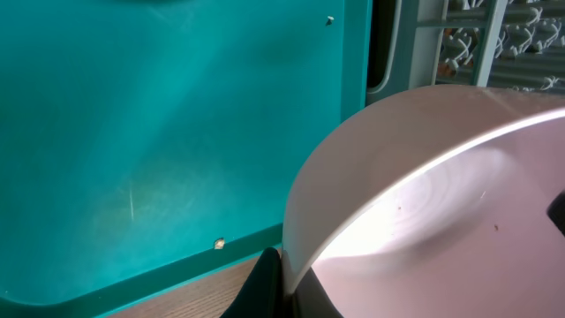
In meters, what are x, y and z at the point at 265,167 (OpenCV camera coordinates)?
(-0.015, 0.007, 0.243)

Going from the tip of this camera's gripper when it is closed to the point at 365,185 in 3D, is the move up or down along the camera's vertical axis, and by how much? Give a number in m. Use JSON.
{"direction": "up", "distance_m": 0.028}

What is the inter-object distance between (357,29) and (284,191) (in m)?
0.148

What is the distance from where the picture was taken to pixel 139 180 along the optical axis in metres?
0.198

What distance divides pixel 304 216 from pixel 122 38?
0.509 ft

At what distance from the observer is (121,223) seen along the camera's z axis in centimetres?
20.3

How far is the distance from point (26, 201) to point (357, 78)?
0.246m

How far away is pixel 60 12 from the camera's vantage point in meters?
0.148

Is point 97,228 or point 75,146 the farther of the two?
point 97,228

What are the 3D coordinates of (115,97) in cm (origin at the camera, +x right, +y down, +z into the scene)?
(-10.2, -3.8, 17.3)

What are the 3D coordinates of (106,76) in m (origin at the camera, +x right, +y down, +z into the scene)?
(-0.104, -0.049, 0.167)

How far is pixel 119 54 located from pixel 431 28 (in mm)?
199

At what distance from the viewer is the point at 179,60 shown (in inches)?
7.16

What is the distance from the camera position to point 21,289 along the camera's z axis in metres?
0.189

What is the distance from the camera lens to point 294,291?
6.6 cm

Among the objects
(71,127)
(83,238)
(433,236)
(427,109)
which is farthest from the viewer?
(83,238)

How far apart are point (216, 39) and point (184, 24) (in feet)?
0.069

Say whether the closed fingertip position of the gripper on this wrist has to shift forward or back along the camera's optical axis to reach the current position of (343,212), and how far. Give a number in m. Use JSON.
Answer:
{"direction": "back", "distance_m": 0.032}

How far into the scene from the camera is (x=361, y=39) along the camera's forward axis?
0.226 m

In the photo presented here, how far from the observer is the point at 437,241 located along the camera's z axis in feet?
0.431

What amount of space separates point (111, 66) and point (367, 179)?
0.167 meters

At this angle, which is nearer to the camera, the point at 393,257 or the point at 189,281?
the point at 393,257

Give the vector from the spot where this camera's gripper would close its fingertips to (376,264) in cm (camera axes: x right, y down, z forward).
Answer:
(4.4, 1.4, 3.5)

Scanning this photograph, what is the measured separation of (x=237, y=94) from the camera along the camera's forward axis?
0.208m

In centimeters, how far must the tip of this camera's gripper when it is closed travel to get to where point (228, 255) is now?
16.8

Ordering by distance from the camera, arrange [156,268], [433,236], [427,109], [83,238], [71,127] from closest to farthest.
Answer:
[427,109], [433,236], [71,127], [83,238], [156,268]

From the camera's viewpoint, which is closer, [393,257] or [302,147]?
[393,257]
